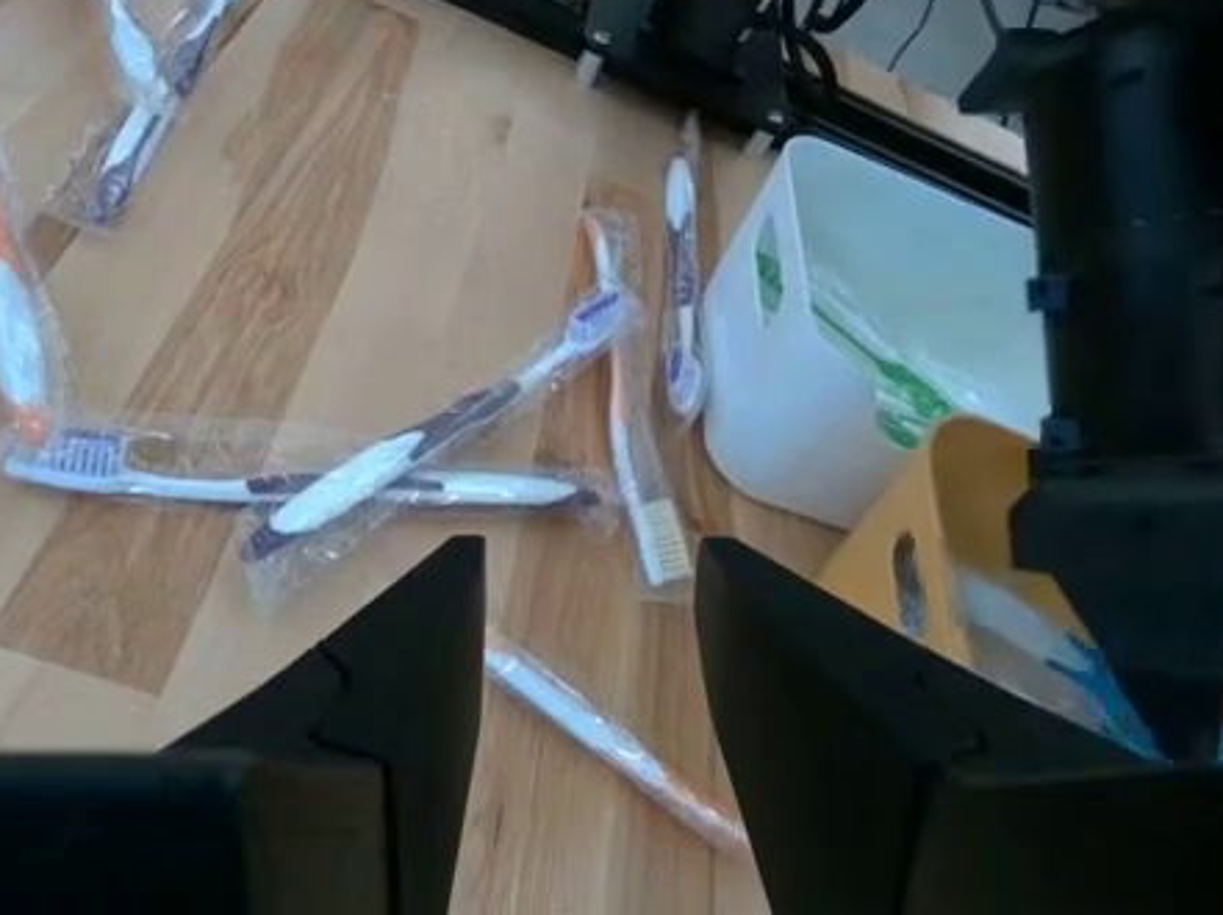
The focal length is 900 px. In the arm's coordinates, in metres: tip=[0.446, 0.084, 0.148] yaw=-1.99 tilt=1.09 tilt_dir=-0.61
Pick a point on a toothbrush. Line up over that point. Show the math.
Toothbrush: pixel (356, 481)
Going straight down, the gripper lands at: (332, 875)
Error right in the picture ≈ -0.011 m (measured parallel to the ground, though from here the point appears right of the landing spot)
Error up in the picture ≈ 0.106 m
Picture right, in the arm's axes = (cos(yaw), sin(yaw)) = (cos(-1.99), sin(-1.99)) = (-0.407, -0.913)
Picture up, in the arm's axes = (-sin(yaw), cos(yaw)) = (0.913, -0.407)
Move = error right * picture right + error up * picture up = -0.011 * (-0.407, -0.913) + 0.106 * (0.913, -0.407) = (0.101, -0.033) m
Goal = tip + move = (0.446, 0.084) + (0.101, -0.033) = (0.547, 0.051) m
Length of the move = sqrt(0.101^2 + (-0.033)^2) = 0.106 m
Lined up before moving (within 0.02 m)? 0.106 >= 0.02, so no
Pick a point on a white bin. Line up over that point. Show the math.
White bin: pixel (855, 231)
Going straight down, the gripper lands at: (332, 875)
Error right in the picture ≈ 0.186 m
Error up in the picture ≈ 0.265 m
Picture right, in the arm's axes = (cos(yaw), sin(yaw)) = (cos(-1.99), sin(-1.99)) = (-0.407, -0.913)
Picture up, in the arm's axes = (-sin(yaw), cos(yaw)) = (0.913, -0.407)
Move = error right * picture right + error up * picture up = 0.186 * (-0.407, -0.913) + 0.265 * (0.913, -0.407) = (0.166, -0.278) m
Goal = tip + move = (0.446, 0.084) + (0.166, -0.278) = (0.612, -0.194) m
Length of the move = sqrt(0.166^2 + (-0.278)^2) = 0.324 m
Lined up before moving (within 0.02 m)? 0.324 >= 0.02, so no
